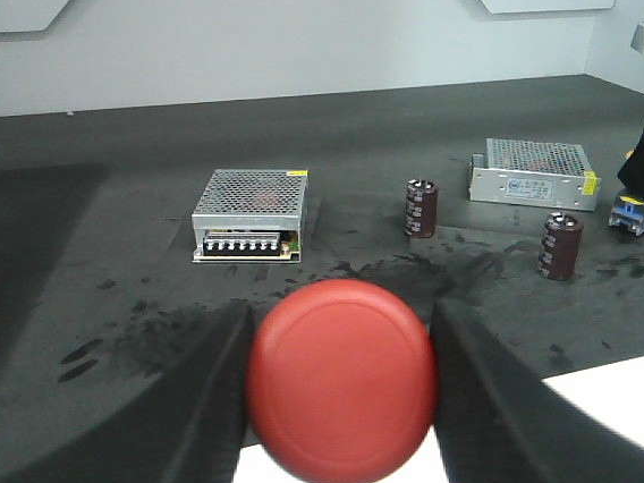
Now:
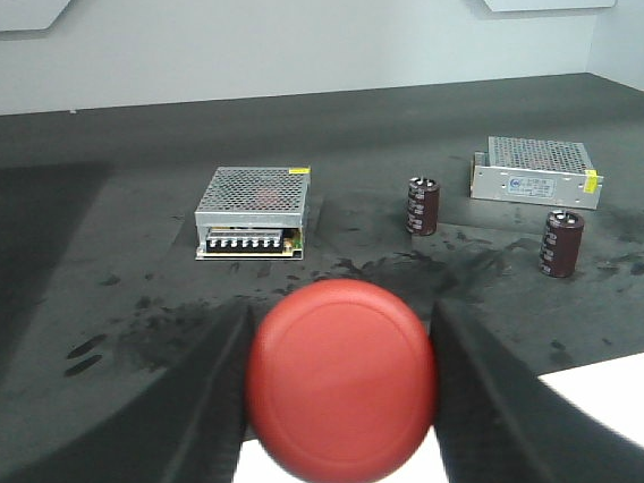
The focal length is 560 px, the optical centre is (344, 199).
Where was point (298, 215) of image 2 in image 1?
[296, 218]
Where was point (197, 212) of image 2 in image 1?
[194, 215]
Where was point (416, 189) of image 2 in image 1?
[414, 192]
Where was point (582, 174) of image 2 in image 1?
[580, 176]
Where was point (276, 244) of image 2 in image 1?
[273, 247]
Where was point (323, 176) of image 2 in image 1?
[321, 178]
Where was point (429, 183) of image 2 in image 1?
[427, 185]
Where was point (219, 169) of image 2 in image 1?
[216, 171]
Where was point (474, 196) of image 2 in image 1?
[473, 198]
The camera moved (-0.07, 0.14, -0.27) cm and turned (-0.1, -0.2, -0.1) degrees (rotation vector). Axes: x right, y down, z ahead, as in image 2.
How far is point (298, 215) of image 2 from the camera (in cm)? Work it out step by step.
Same point in image 1: (296, 218)
Lens distortion: small
Corrected for the turn = (296, 218) rotated by (0.1, 0.2, 0.1) degrees = (298, 217)
Shift in y = 217 - 215 = 2 px, too small to triangulate
Estimated depth ≈ 49.9 cm
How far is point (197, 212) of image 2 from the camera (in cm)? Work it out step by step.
Same point in image 1: (194, 215)
Lens distortion: small
Corrected for the turn = (194, 215) rotated by (0.1, 0.2, 0.1) degrees = (196, 214)
Shift in y = 214 - 212 = 2 px, too small to triangulate
Estimated depth ≈ 50.0 cm
